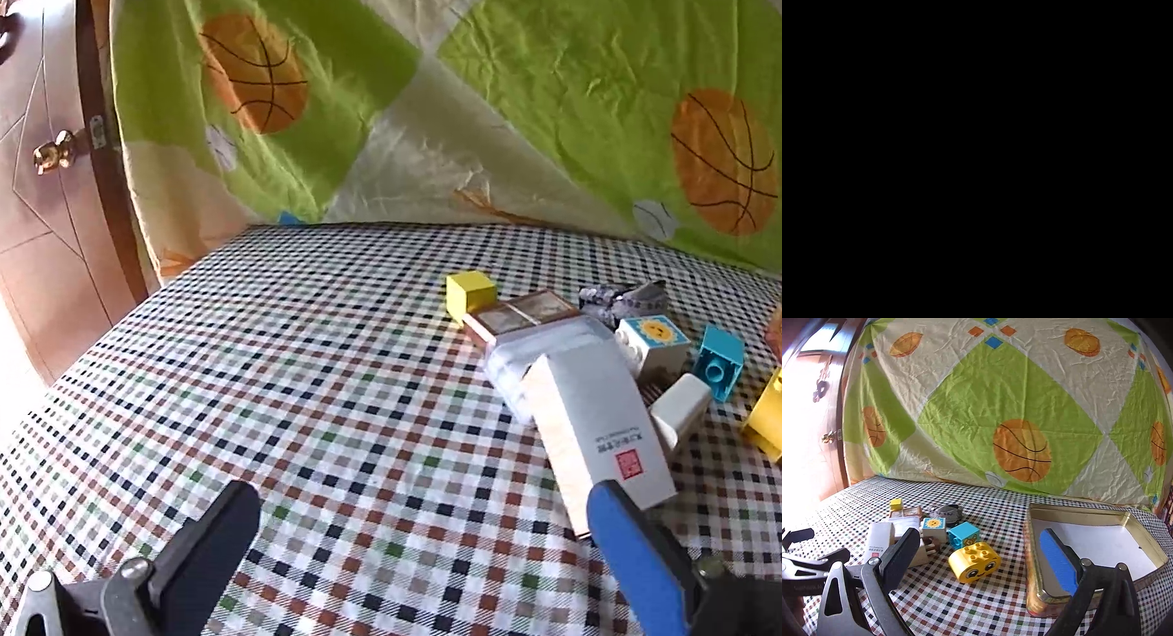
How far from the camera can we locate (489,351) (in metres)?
0.220

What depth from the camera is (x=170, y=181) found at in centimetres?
47.3

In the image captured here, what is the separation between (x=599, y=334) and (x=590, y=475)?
0.359 feet

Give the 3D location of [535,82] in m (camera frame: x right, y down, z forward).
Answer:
(0.131, -0.232, 0.314)

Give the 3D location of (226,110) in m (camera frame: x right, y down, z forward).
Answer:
(-0.196, -0.250, 0.394)

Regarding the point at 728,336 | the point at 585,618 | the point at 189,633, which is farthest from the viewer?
the point at 728,336

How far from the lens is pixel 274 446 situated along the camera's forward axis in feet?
0.633

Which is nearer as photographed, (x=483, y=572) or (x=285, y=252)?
(x=483, y=572)

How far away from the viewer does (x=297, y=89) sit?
0.377 m

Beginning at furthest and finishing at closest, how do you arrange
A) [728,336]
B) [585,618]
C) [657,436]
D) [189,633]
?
[728,336], [657,436], [585,618], [189,633]

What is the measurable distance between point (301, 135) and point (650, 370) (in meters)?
0.398

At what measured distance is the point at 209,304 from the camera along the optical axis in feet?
1.117

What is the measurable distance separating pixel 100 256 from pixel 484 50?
0.635 m

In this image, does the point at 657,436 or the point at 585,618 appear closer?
the point at 585,618

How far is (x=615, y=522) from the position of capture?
0.261ft

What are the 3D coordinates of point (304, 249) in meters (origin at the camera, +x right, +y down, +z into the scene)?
(-0.095, -0.076, 0.422)

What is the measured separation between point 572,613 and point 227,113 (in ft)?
1.728

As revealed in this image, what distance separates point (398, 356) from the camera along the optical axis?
24.8cm

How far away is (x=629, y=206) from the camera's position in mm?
365

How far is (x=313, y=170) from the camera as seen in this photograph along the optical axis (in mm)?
412

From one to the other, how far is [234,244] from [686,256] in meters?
0.551

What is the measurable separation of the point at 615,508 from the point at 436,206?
1.270 ft

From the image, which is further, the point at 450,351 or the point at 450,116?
the point at 450,116
